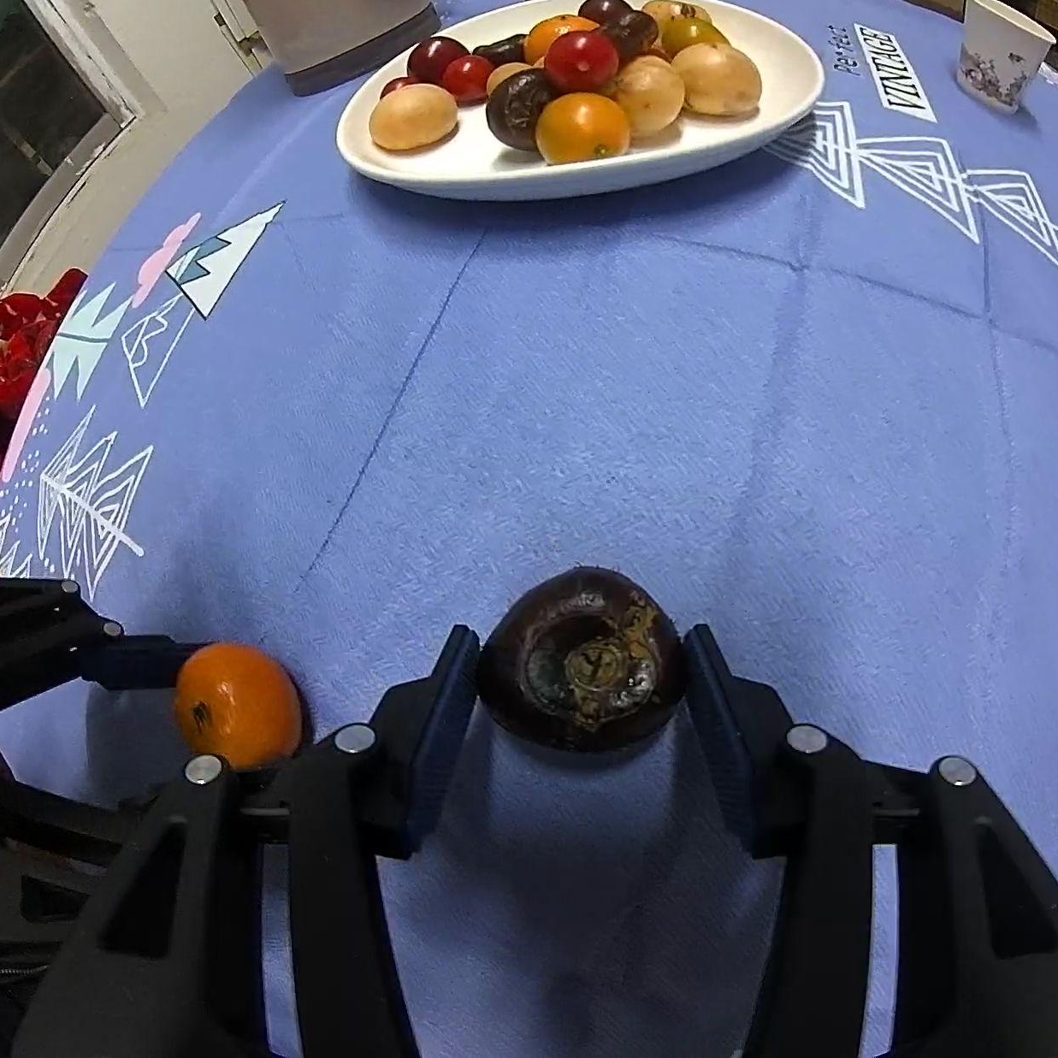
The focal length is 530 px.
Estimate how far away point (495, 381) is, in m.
0.17
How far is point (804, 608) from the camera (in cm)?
13.6
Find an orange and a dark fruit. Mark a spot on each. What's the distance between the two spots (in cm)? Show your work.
Orange: at (237, 708), depth ≈ 12.3 cm
Dark fruit: at (579, 665), depth ≈ 11.0 cm
Offset across the image ≈ 10.4 cm
Depth offset = 12.3 − 11.0 = 1.3 cm
Distance = √(offset across the image² + depth offset²) = √(10.4² + 1.3²) = 10.5 cm
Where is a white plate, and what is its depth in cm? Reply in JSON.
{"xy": [503, 180], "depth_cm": 16.0}
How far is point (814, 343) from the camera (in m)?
0.16
